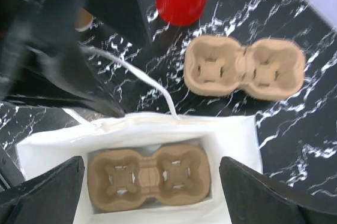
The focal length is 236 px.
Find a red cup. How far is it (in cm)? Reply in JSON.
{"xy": [182, 1], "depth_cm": 43.4}
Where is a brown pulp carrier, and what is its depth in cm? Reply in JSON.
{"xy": [149, 176], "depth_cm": 41.8}
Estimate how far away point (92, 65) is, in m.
0.493
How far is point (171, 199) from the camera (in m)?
0.405
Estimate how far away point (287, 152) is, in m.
0.470
